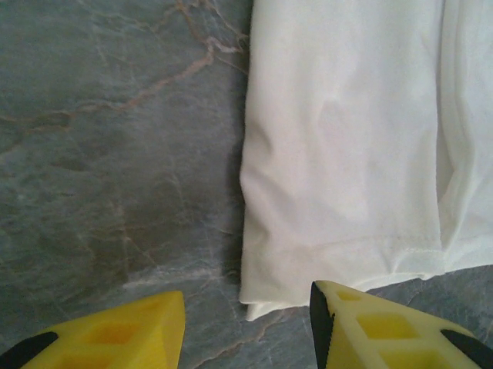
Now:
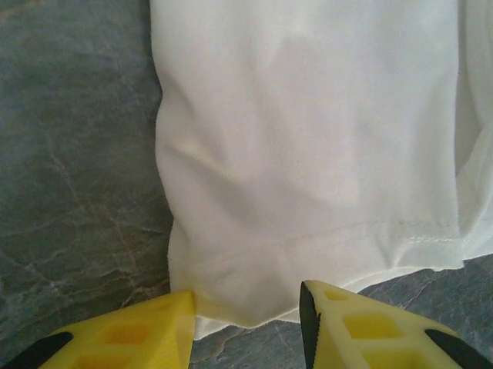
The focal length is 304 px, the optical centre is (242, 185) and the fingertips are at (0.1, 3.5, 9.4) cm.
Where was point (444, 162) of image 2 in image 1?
[427, 193]
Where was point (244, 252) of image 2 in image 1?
[289, 252]
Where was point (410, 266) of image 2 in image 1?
[405, 272]
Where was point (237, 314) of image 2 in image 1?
[282, 300]
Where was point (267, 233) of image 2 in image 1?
[304, 239]
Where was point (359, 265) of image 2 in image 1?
[367, 269]
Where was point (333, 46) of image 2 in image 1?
[354, 107]
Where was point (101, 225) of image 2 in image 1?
[195, 226]
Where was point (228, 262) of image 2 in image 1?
[278, 259]
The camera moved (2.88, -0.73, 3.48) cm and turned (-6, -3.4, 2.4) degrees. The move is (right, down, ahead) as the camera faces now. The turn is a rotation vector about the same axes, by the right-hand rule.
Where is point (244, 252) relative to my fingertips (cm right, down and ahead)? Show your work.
In image 1: (289, 252)
Lens distortion: small
Corrected for the turn = (289, 252) rotated by (6, 3.4, -2.4) degrees = (309, 217)
Disparity in x = 309 − 244 = 65 px
Pixels from centre = 309 − 242 = 67 px
Depth = (focal length × move right − pixels from centre × move ahead) / disparity = (304 × 2.88 − 67 × 3.48) / 65 = (875.52 − 233.16) / 65 = 642.36 / 65 = 9.9 cm
Right of the camera = (x − centre x) × depth / focal length = (244 − 242) × 9.9 / 304 = 0.1 cm
Down from the camera = (y − centre y) × depth / focal length = (252 − 185) × 9.9 / 304 = 2.2 cm
Offset = (right, down, depth) − fingertips = (0.1, 2.2, 9.9) − (0.1, 3.5, 9.4) = (0.0, -1.3, 0.5) cm
Between the fingers? maybe
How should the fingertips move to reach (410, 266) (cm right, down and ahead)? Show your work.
In image 1: (405, 272)
Lens distortion: small
Corrected for the turn = (405, 272) rotated by (6, 3.4, -2.4) degrees = (428, 234)
Disparity in y = 234 − 266 = -32 px
Pixels from centre = 234 − 185 = 49 px
Depth = (focal length × move down − pixels from centre × move ahead) / disparity = (304 × (-0.73) − 49 × 3.48) / (-32) = (-221.92 − 170.52) / (-32) = -392.44 / (-32) = 12.3 cm
Right of the camera = (x − centre x) × depth / focal length = (410 − 242) × 12.3 / 304 = 6.8 cm
Down from the camera = (y − centre y) × depth / focal length = (266 − 185) × 12.3 / 304 = 3.3 cm
Offset = (right, down, depth) − fingertips = (6.8, 3.3, 12.3) − (0.1, 3.5, 9.4) = (6.7, -0.2, 2.9) cm
Between the fingers? no
